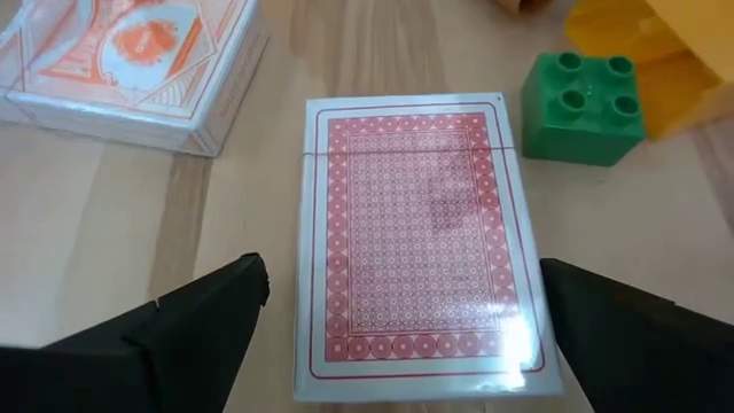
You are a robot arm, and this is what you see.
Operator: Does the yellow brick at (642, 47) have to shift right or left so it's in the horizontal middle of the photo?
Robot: left
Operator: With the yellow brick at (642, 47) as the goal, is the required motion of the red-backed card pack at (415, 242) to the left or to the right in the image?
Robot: right
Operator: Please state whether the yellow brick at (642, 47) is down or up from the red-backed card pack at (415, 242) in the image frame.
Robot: up
